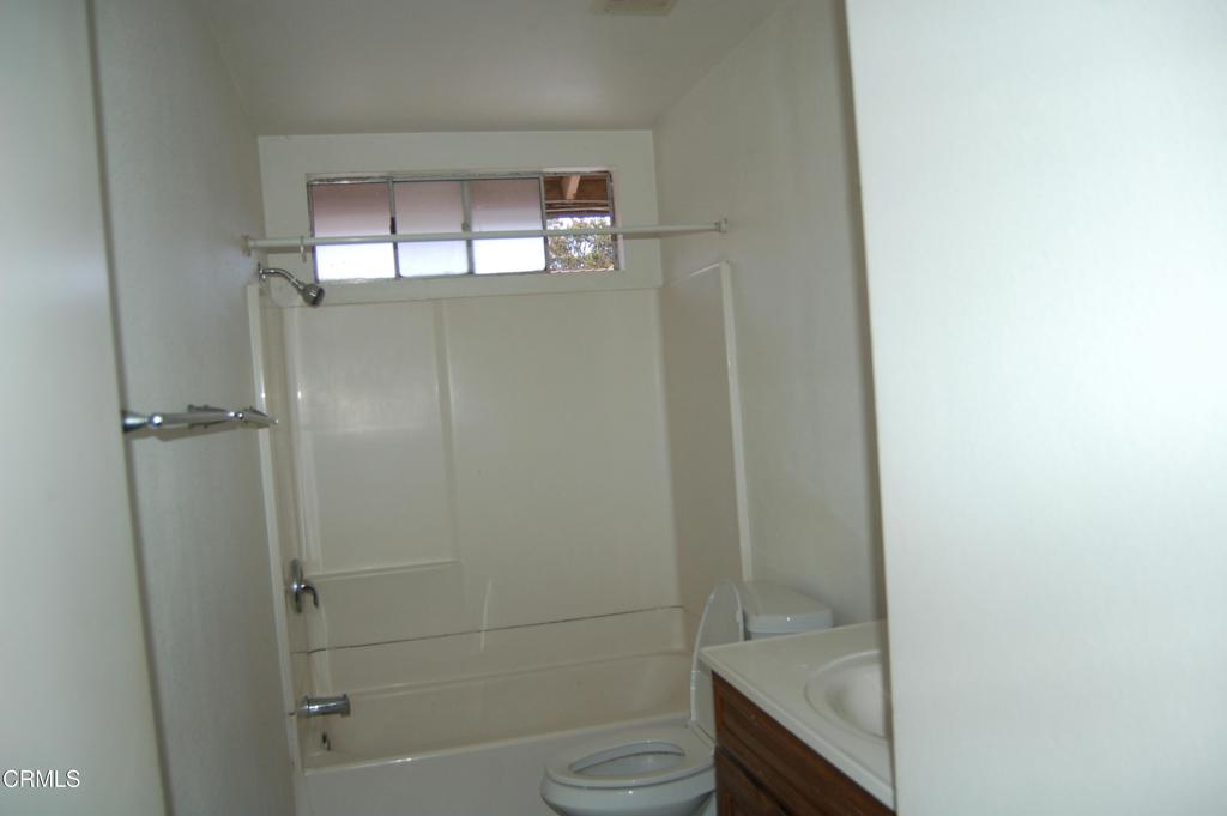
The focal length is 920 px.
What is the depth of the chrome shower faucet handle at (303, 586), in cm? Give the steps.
Edges: (297, 559), (313, 606)
True size ≈ 17.1 cm
Size in the image = √((313 − 297)² + (606 − 559)²) = 50 px
Distance = focal length × true size / size in the image = 920 × 17.1 / 50 = 314.6 cm
